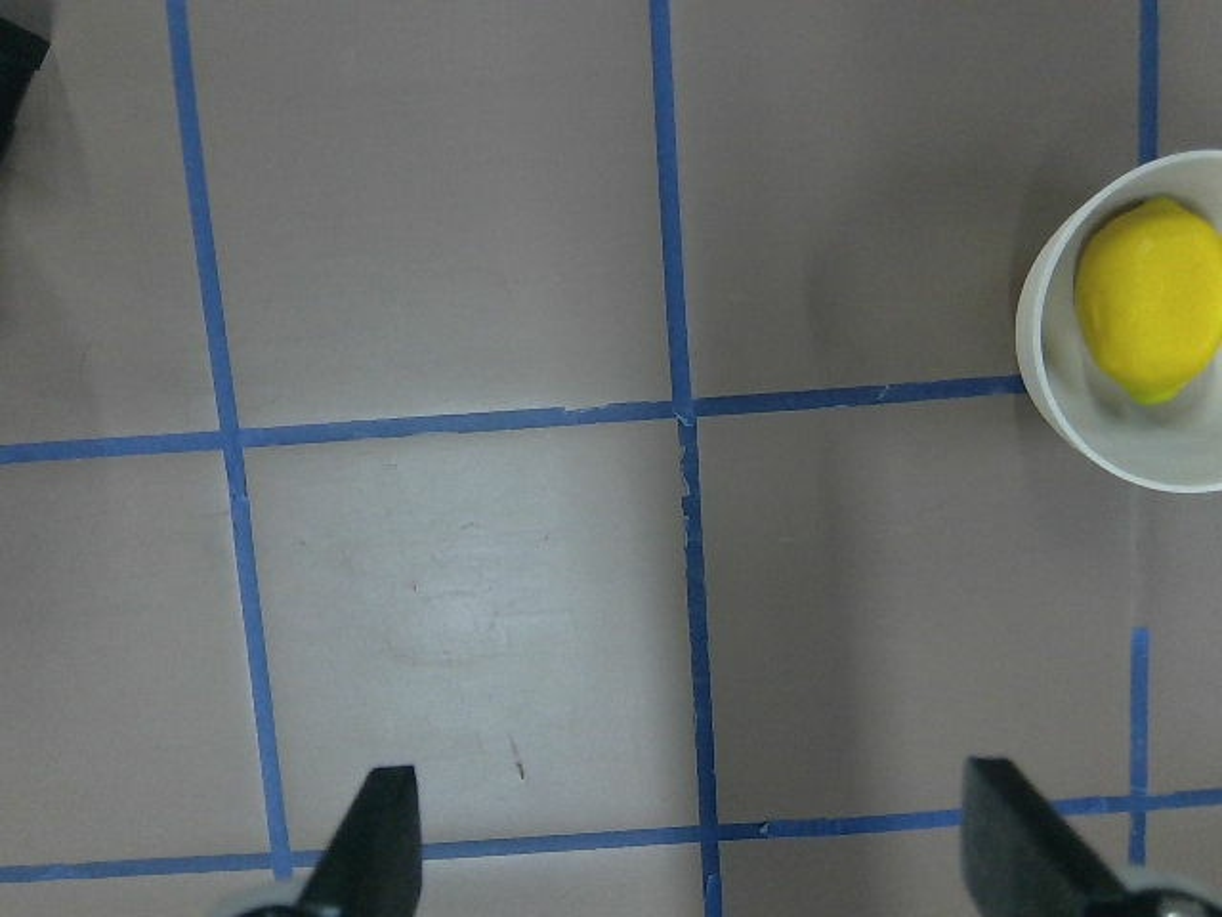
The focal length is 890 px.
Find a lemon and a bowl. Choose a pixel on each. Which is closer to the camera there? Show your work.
Lemon: at (1148, 285), depth ≈ 42.3 cm
Bowl: at (1165, 447), depth ≈ 47.4 cm
Comparison: 42.3 < 47.4
Closer: lemon
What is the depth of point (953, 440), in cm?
47.5
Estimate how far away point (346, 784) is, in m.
0.509
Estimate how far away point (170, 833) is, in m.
0.517
